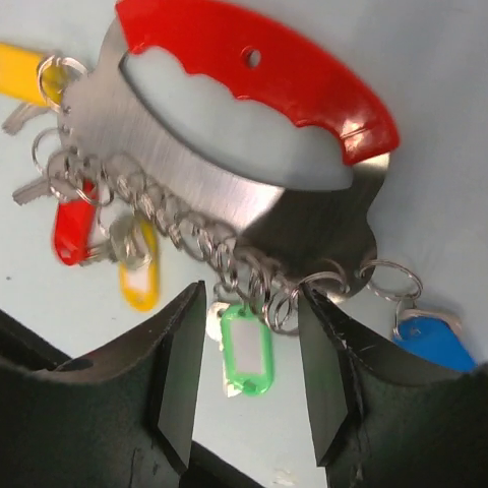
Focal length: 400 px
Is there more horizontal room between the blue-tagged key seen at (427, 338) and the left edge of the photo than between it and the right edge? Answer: yes
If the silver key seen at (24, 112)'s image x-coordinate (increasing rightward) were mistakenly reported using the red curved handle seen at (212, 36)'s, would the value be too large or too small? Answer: too large
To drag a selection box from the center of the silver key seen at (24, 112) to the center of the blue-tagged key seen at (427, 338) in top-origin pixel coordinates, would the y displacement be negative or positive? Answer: positive
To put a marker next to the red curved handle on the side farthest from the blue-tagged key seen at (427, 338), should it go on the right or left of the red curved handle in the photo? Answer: left
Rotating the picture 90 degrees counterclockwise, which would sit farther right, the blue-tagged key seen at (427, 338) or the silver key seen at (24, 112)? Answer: the blue-tagged key
